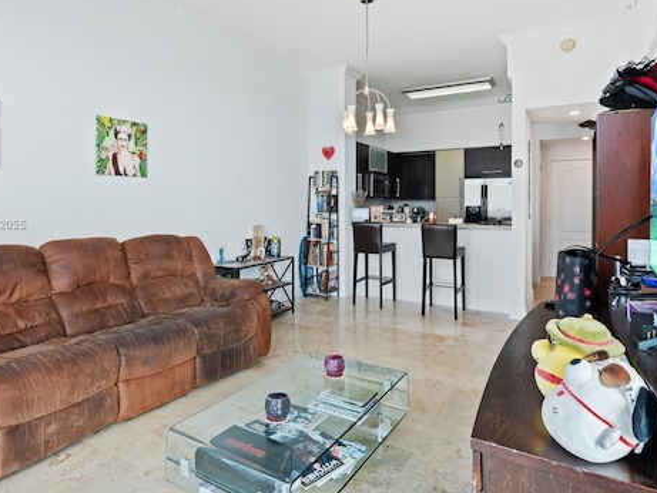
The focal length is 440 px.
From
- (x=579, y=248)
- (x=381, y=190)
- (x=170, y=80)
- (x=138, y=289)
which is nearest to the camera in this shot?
(x=579, y=248)

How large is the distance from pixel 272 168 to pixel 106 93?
85.4 inches

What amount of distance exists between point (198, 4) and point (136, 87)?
3.22ft

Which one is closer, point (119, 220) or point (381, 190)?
point (119, 220)

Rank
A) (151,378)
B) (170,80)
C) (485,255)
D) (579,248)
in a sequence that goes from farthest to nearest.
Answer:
1. (485,255)
2. (170,80)
3. (151,378)
4. (579,248)

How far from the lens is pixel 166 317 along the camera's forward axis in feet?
9.55

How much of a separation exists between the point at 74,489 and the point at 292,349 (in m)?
1.99

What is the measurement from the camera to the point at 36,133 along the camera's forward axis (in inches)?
110

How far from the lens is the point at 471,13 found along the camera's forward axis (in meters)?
4.00

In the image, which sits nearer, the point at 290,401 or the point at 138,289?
the point at 290,401

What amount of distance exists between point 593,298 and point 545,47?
12.1 feet

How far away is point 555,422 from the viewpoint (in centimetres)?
94

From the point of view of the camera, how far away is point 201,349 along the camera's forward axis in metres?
2.75

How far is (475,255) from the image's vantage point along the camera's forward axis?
5.21m

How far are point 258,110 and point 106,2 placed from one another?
1.93 m

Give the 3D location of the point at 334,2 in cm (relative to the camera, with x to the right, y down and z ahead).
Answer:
(5, -213, 372)

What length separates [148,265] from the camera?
3240 millimetres

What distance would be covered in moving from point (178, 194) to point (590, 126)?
4.50m

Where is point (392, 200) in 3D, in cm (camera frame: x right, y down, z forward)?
(115, -86, 807)

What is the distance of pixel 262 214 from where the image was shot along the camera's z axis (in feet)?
16.2

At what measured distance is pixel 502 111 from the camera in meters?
6.93

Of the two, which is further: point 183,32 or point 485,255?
point 485,255

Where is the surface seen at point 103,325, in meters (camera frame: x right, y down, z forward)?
(-1.46, 0.51, 2.76)
